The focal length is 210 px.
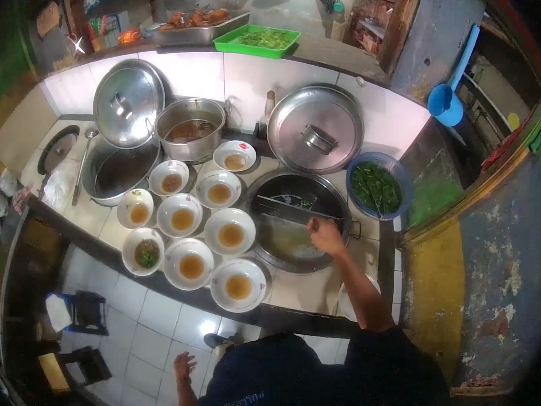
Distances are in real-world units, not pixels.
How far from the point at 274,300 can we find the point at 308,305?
0.344 ft

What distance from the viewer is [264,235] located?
859 millimetres

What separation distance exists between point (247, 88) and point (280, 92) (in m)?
0.122

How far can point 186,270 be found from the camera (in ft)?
1.902

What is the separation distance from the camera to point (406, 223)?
172.4 centimetres

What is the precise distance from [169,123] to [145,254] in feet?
1.807

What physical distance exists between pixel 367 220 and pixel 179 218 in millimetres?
700

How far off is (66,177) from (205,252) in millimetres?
832

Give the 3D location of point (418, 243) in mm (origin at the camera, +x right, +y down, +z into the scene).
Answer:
(1283, 350, 1435)

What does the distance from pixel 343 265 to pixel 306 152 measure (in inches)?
17.29

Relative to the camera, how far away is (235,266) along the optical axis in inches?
23.36

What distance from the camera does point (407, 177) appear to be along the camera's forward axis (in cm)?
76.4

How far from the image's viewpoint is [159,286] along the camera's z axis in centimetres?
60.2

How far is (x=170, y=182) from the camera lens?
28.53 inches

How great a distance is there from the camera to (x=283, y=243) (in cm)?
84.2

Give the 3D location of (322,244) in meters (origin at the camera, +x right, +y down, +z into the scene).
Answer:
(0.133, 0.105, 0.516)

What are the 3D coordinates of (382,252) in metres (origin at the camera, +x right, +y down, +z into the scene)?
(0.432, 0.190, 0.703)

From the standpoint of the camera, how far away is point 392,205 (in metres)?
0.723
